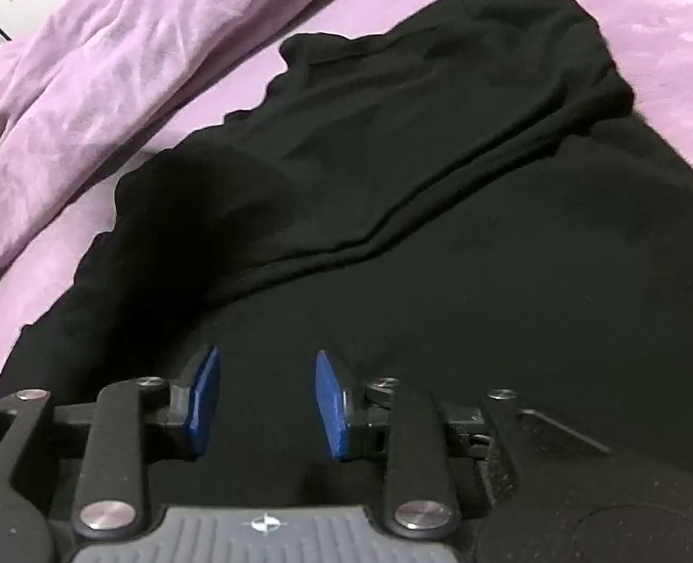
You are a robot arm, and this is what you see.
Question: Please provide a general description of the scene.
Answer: A gripper with dark mechanical jaws is positioned above a piece of black fabric, part of which is folded or bunched up. The fabric rests on a soft pinkish-purple surface, and more material of a similar colour lies rumpled at the upper left.

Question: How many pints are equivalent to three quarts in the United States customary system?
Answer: Six pints

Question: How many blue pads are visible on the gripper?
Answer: There are two blue pads visible on the gripper.

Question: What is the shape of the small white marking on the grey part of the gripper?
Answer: A four-pointed star

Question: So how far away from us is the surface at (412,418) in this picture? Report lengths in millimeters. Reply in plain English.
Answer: Approximately 86 millimetres.

